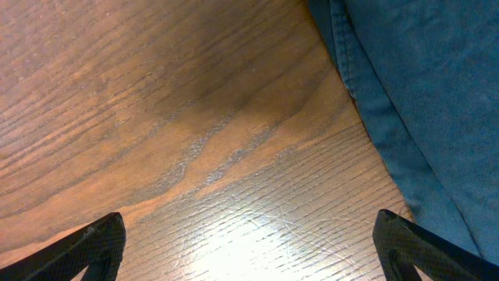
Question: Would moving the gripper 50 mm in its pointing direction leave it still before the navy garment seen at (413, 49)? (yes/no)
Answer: yes

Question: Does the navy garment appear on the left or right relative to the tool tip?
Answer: right

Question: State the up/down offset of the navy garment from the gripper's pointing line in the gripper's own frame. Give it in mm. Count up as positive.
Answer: 57

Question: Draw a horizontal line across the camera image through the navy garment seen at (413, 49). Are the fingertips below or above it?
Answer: below

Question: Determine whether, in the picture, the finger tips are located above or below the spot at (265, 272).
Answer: above

